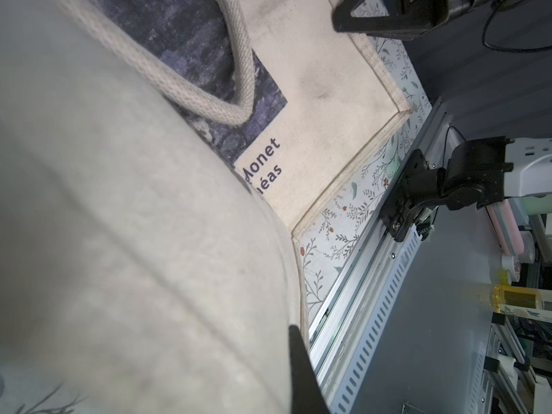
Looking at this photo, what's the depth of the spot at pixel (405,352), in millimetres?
The spot at pixel (405,352) sits about 398 mm away.
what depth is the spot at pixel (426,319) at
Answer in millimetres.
Roughly 444 mm from the viewpoint.
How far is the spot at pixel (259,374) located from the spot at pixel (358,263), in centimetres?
It comes to 32.9 cm.
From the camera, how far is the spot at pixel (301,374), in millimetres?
Depth: 68 mm.
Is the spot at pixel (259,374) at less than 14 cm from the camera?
yes
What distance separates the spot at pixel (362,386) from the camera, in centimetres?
33.8 cm, roughly.
